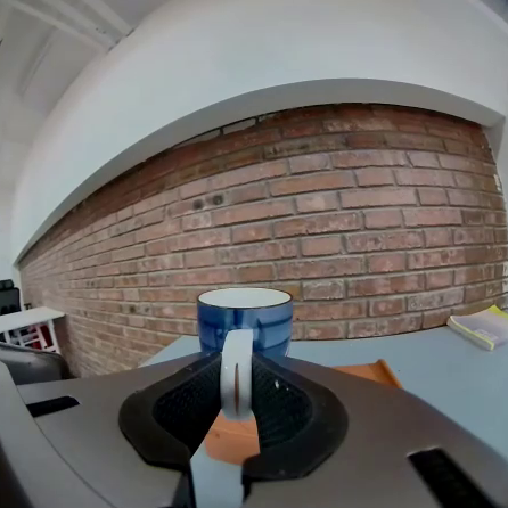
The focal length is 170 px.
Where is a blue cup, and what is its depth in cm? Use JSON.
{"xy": [263, 311], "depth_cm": 11.5}
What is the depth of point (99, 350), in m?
0.826
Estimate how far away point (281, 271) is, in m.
0.455
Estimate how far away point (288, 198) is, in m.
0.433
